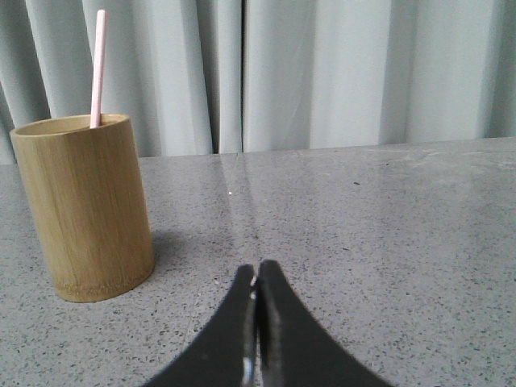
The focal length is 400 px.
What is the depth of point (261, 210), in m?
0.444
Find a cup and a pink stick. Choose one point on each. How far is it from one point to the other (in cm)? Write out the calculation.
Cup: at (79, 171), depth ≈ 26.5 cm
Pink stick: at (101, 15), depth ≈ 32.9 cm
Offset in the image plane ≈ 13.0 cm
Depth offset = 32.9 - 26.5 = 6.4 cm
Straight-line distance = √(offset in the image plane² + depth offset²) = √(13.0² + 6.4²) = 14.5 cm
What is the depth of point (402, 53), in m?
0.655
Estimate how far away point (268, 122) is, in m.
0.678
